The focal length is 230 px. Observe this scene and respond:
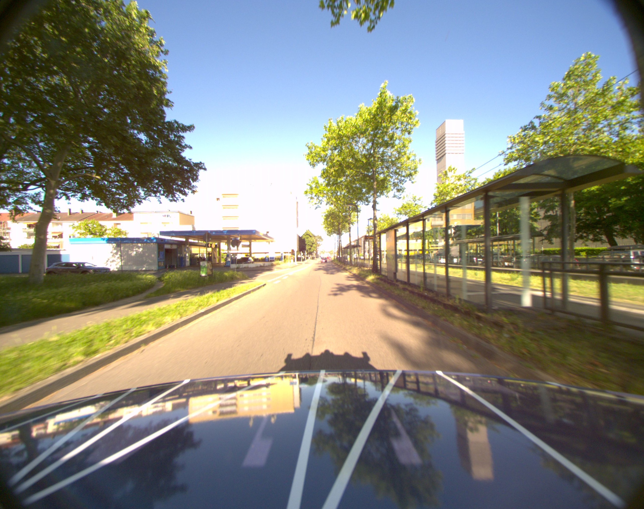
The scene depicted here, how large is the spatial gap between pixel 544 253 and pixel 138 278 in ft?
231

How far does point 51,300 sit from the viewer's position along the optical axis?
6329 mm

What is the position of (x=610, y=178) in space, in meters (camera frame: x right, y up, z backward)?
(4.50, 1.24, -3.55)

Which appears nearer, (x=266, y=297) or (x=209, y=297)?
(x=209, y=297)

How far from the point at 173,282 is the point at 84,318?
587 centimetres

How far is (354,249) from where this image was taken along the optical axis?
33.2m

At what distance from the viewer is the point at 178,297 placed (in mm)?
9076

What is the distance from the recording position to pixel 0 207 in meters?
15.7

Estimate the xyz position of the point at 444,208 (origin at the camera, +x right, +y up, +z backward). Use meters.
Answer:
(3.10, 1.23, -5.78)

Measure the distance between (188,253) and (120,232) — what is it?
32.3 metres

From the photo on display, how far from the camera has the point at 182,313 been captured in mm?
6199

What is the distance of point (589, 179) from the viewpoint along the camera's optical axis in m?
3.86

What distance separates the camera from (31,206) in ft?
54.4

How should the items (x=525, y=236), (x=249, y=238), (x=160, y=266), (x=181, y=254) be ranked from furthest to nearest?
(x=249, y=238) > (x=181, y=254) > (x=160, y=266) > (x=525, y=236)

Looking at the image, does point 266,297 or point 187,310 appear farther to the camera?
point 266,297

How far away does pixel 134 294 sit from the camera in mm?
9194

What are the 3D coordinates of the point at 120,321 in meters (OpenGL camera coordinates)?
(-5.09, -1.60, -5.66)

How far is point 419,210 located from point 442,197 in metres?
12.4

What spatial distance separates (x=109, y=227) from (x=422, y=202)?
68172mm

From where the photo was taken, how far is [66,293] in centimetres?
761

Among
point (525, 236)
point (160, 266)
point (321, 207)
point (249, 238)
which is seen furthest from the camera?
point (249, 238)

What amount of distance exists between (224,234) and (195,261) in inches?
368

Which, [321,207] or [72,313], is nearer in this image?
[72,313]
